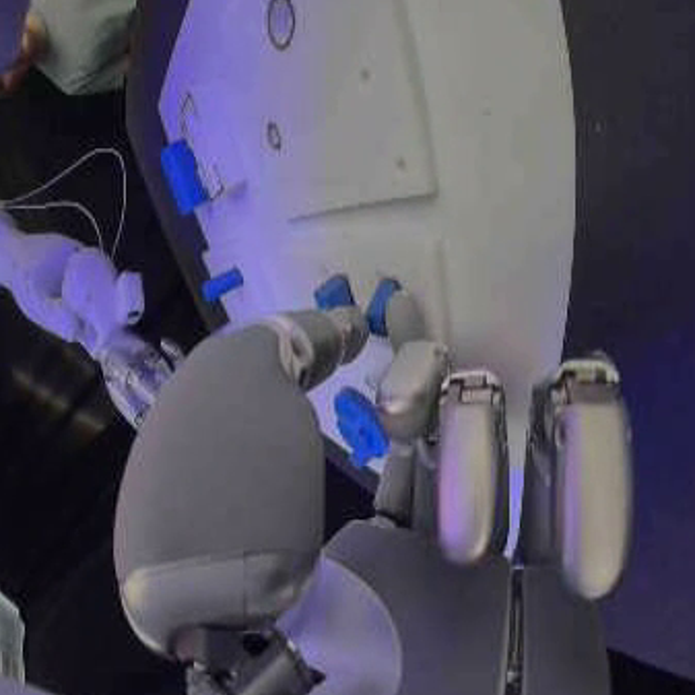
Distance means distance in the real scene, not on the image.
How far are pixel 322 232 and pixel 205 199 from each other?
18.0cm

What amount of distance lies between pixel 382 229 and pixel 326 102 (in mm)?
54

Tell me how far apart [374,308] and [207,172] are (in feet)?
0.575

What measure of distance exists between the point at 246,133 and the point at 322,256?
8.4 cm

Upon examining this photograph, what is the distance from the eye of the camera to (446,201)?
0.328 feet

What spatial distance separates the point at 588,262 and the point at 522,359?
45 mm

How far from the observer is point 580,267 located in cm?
7.6

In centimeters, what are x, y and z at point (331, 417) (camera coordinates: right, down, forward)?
(-1.8, 6.1, 30.0)

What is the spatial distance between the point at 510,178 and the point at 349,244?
0.085m

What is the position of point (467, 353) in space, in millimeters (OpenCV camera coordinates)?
(58, 2, 130)

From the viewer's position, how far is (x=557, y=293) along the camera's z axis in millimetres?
85

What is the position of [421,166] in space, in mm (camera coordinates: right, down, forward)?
(27, -55, 95)

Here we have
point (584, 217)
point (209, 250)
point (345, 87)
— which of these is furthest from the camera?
point (209, 250)

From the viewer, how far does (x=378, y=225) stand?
4.99 inches

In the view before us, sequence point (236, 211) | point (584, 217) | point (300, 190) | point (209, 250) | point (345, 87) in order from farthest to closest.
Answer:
point (209, 250) → point (236, 211) → point (300, 190) → point (345, 87) → point (584, 217)

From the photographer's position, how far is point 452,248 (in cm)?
10.8

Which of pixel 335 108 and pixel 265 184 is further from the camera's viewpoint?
pixel 265 184

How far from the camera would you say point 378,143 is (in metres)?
0.101

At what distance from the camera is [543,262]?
8.4 centimetres

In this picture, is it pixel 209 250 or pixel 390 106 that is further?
pixel 209 250

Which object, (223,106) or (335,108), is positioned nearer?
(335,108)

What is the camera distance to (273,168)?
156 mm

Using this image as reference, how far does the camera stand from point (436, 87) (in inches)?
3.12
